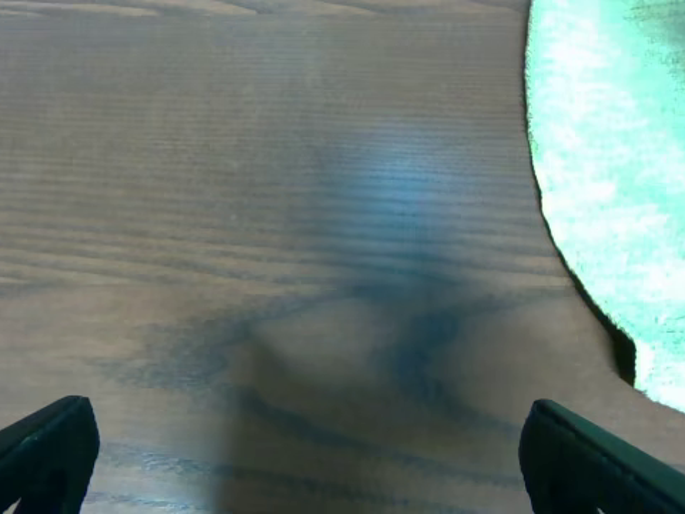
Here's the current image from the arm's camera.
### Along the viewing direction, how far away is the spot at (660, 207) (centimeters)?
23.3

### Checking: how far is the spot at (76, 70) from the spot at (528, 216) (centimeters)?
25.8

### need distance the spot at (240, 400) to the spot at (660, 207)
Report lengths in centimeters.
21.5

